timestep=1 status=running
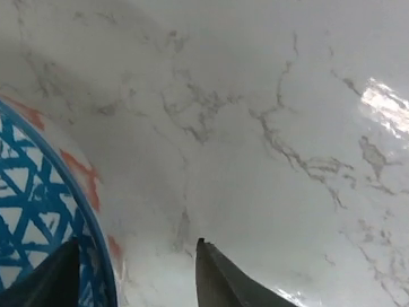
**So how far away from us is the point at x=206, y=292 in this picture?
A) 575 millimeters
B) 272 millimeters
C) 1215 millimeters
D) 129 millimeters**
D

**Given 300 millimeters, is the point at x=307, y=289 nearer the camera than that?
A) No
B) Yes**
B

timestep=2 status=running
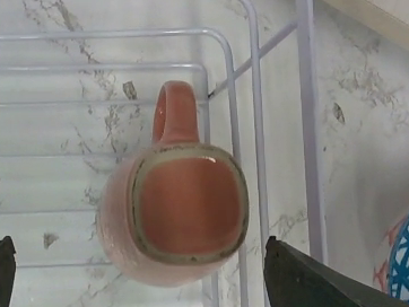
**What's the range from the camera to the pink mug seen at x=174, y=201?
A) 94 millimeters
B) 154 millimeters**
B

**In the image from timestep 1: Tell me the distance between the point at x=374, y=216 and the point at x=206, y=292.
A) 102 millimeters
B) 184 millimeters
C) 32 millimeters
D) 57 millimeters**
D

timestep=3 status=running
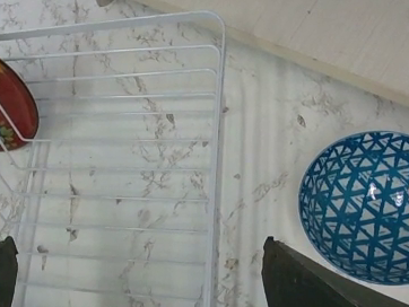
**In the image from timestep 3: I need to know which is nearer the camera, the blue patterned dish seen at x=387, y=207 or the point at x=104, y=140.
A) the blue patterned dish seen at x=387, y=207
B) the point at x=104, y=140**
A

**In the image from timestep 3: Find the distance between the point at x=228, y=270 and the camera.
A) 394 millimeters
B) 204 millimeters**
A

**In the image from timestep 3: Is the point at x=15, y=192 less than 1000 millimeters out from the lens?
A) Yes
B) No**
A

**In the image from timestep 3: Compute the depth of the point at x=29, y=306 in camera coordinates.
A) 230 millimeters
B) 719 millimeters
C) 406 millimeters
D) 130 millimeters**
C

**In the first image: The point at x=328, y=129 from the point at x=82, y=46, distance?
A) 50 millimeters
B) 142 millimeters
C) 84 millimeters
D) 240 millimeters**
C

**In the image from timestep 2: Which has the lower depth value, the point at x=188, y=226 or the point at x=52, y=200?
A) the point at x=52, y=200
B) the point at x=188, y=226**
B

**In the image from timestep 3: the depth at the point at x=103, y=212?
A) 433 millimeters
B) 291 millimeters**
A

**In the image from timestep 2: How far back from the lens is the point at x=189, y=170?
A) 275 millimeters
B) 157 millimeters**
B

